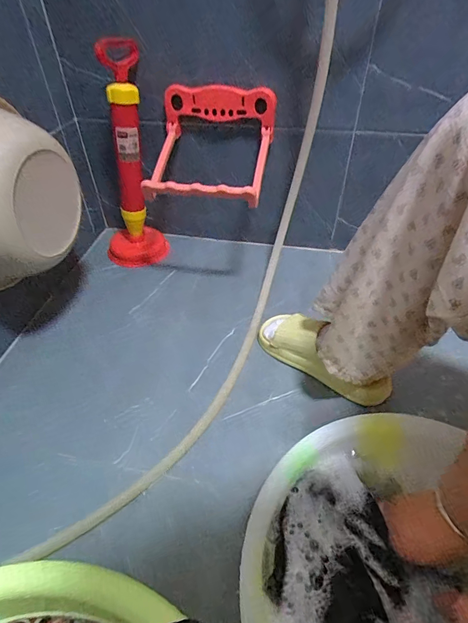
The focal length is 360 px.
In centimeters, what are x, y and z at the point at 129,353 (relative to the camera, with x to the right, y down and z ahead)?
(-20.0, 8.0, 68.7)

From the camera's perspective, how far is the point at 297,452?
0.427 meters

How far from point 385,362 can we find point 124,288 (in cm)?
56.5

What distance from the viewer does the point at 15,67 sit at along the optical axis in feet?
2.295

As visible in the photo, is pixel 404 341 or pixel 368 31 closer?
pixel 404 341

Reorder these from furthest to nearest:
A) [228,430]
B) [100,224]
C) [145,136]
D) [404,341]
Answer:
[100,224] > [145,136] > [228,430] > [404,341]

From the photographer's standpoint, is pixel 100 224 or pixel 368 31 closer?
pixel 368 31

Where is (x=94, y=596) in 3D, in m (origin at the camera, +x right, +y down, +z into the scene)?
(-0.114, 0.233, 0.294)

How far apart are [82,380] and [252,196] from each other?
0.446 meters

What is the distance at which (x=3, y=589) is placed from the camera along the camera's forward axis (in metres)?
0.294

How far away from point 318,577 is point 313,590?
13 millimetres

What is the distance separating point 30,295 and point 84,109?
42.2cm

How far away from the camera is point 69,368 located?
26.06 inches

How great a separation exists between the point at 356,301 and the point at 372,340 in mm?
86

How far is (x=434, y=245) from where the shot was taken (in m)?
0.372

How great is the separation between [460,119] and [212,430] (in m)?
0.490

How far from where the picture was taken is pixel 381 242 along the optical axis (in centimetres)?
40.8

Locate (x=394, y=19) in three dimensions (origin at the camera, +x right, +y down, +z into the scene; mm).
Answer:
(268, -488, 602)

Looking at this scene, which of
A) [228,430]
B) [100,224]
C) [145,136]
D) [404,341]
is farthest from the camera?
[100,224]

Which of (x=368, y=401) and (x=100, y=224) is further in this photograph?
(x=100, y=224)

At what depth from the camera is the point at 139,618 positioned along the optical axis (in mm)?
284

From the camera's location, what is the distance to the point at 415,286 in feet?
1.357

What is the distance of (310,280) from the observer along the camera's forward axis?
0.816 meters
